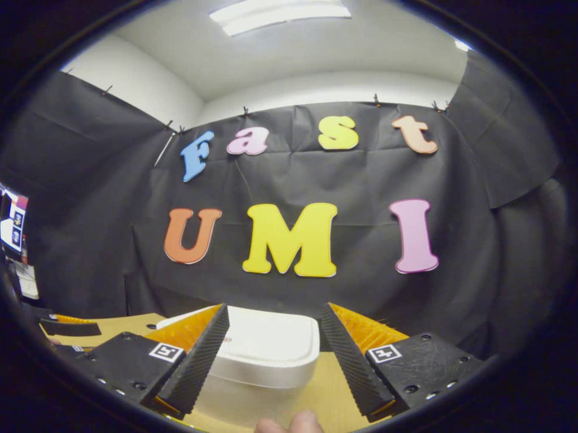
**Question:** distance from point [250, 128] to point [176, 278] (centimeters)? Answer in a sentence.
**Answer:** The distance from point [250, 128] to point [176, 278] is 98.8 cm.

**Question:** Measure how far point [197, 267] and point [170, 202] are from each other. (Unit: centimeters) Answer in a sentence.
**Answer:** Measured point to point, point [197, 267] and point [170, 202] are 47.3 cm apart.

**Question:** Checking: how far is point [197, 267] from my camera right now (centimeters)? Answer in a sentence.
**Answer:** The depth at point [197, 267] is 73.9 cm.

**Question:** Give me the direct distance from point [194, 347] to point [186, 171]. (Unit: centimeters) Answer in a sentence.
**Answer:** The vector from point [194, 347] to point [186, 171] has a length of 113.1 cm.

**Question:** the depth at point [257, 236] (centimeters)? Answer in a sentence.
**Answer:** Relative to the camera, point [257, 236] sits at a depth of 73.1 cm.

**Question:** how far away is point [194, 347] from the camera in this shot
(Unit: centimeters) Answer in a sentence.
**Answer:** In camera coordinates, point [194, 347] has a depth of 6.7 cm.

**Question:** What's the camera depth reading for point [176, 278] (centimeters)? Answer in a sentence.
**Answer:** The camera sees point [176, 278] at a depth of 74.1 cm.

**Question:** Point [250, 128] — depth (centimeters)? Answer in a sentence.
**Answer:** From where the picture was taken, point [250, 128] is about 98.5 cm away.

